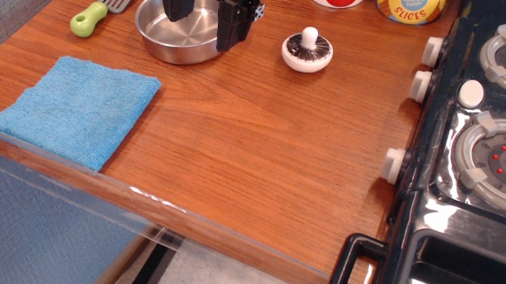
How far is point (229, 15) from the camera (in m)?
0.379
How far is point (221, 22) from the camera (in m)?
0.389
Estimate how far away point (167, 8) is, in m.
0.429
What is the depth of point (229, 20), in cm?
38.2
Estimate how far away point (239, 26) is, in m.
0.406
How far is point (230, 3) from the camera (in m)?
0.373
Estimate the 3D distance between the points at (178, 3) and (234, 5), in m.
0.073
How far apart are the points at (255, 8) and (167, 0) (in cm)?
8.4
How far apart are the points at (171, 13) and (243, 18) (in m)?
0.071
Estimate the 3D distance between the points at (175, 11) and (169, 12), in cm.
0.5
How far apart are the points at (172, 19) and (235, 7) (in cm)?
7.9
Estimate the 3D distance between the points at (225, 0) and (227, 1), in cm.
0.2
